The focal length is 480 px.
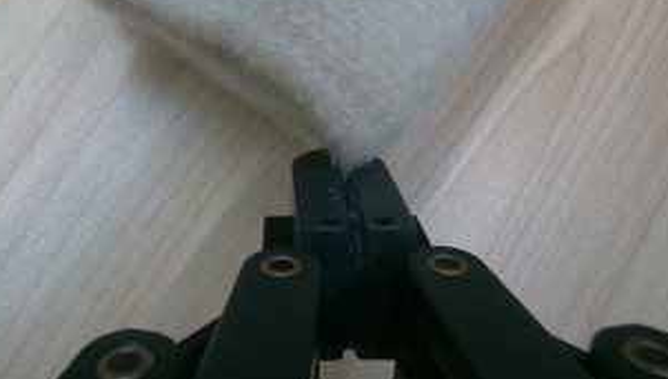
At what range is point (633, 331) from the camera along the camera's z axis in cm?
6.4

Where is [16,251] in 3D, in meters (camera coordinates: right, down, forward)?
(-0.070, 0.014, 0.101)

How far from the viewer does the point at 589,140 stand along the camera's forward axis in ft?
0.41

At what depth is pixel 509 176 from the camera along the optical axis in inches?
4.78

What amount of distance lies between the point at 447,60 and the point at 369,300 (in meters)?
0.05

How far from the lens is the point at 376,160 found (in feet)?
0.33

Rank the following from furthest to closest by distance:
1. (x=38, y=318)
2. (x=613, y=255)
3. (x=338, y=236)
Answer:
(x=613, y=255) > (x=38, y=318) > (x=338, y=236)

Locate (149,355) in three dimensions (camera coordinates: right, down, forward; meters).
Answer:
(-0.023, 0.021, 0.058)

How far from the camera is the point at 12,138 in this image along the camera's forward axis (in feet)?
0.35

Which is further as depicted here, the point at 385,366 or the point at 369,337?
the point at 385,366

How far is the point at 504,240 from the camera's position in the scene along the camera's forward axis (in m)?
0.12

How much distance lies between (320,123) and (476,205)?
48mm

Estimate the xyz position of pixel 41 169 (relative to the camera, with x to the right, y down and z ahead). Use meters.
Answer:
(-0.067, -0.005, 0.105)

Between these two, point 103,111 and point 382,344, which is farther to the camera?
point 103,111

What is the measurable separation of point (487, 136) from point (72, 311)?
10.5 centimetres

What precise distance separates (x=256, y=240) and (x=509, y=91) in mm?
74

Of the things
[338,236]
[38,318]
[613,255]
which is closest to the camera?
[338,236]

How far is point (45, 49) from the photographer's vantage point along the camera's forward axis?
0.363 ft

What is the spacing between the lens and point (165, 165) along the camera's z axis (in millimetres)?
109

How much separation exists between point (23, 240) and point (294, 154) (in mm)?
64

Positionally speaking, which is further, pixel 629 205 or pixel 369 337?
pixel 629 205

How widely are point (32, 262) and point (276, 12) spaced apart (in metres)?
0.08

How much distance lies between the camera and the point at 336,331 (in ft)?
0.27
